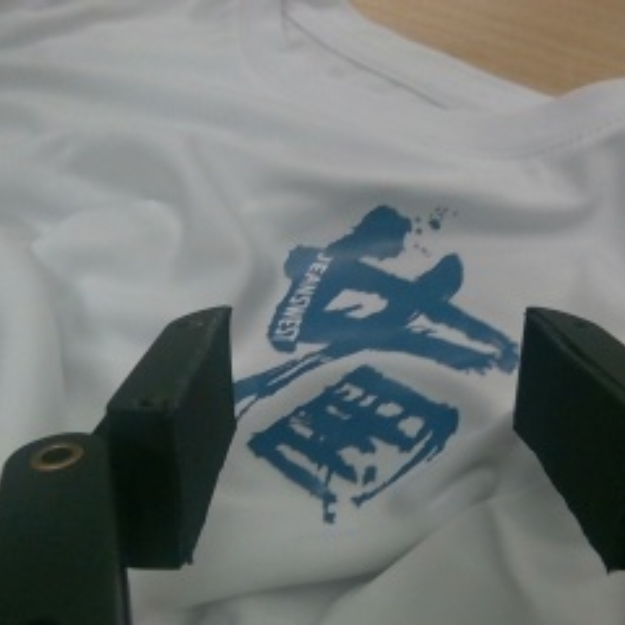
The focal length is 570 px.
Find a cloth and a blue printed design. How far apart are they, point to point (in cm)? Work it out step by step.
Cloth: pixel (339, 160), depth ≈ 16.4 cm
Blue printed design: pixel (371, 428), depth ≈ 10.2 cm
Offset in the image plane ≈ 6.5 cm
Depth offset = 16.4 − 10.2 = 6.2 cm
Distance = √(offset in the image plane² + depth offset²) = √(6.5² + 6.2²) = 9.0 cm
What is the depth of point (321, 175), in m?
0.160
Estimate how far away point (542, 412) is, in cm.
9.1
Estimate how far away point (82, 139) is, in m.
0.166
